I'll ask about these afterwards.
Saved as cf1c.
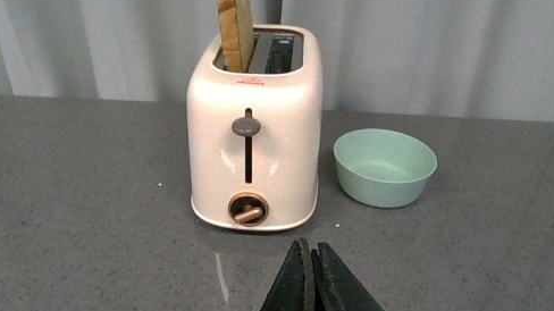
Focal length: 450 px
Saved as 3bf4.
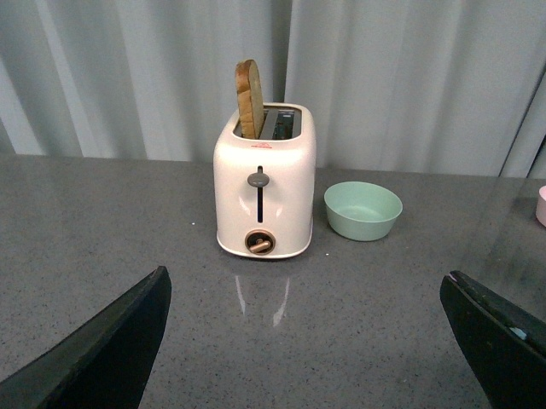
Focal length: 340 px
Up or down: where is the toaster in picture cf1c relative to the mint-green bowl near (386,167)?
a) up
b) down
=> a
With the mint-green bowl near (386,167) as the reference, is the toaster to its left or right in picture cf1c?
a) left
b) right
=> a
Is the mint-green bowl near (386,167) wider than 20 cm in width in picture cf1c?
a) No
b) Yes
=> a
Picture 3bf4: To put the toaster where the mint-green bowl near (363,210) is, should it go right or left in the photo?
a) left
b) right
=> b
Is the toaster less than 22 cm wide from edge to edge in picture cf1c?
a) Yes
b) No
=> a
